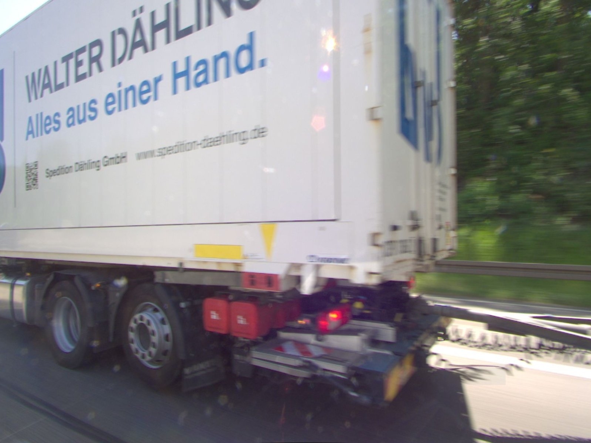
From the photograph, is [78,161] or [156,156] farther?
[78,161]

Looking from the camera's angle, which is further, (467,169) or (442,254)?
(467,169)

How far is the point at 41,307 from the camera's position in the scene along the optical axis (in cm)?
441

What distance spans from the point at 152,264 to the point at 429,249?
2.40 m

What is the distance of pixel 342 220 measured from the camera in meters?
2.19

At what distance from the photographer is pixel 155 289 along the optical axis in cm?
343

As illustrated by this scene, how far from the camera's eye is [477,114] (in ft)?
8.89

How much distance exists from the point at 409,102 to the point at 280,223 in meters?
1.06

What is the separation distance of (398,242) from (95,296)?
3.15m

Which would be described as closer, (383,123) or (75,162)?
(383,123)

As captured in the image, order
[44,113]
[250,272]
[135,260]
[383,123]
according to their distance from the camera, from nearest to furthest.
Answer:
1. [383,123]
2. [250,272]
3. [135,260]
4. [44,113]

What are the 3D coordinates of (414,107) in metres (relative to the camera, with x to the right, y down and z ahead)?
(0.65, -0.59, 1.97)

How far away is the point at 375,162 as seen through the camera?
6.86 ft

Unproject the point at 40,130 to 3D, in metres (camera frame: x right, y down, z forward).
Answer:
(-2.95, -1.02, 4.28)

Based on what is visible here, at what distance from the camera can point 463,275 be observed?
2.28 metres

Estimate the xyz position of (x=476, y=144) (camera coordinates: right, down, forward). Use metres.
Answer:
(1.26, -0.51, 2.50)

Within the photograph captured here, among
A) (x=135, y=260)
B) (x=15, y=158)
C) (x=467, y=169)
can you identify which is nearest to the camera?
(x=467, y=169)

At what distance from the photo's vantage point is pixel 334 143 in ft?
7.35

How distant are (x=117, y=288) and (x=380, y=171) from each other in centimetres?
279

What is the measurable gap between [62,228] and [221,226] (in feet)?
7.83

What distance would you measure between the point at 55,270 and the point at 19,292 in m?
1.27

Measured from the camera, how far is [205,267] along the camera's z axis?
9.49 ft

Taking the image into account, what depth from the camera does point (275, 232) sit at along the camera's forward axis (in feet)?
8.08
